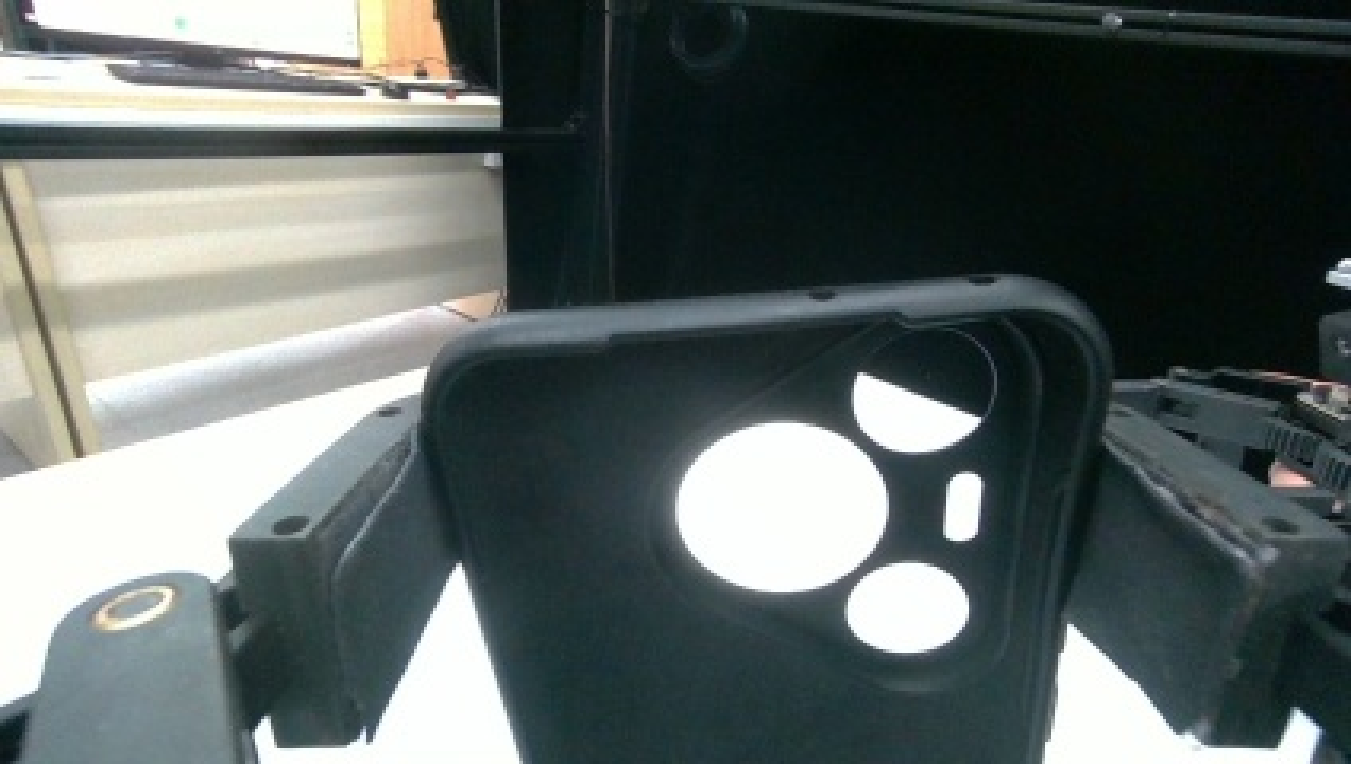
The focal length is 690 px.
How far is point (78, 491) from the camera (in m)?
0.359
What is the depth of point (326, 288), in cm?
156.0
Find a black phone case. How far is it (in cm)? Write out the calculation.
Position in the image: (664, 663)
Edges: (454, 520), (1081, 520)
Size in the image = 1081 - 454 = 627 px
Real size: about 7.5 cm
Depth = focal length * real size / size in the image = 690 * 7.5 / 627 = 8.3 cm
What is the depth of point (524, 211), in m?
1.451
